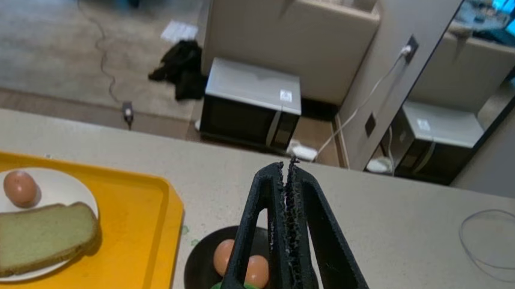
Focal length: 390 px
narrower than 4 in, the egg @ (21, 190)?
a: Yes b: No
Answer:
a
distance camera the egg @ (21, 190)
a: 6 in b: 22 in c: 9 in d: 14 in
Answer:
b
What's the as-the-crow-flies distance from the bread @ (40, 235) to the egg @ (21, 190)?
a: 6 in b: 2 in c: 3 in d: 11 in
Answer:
c
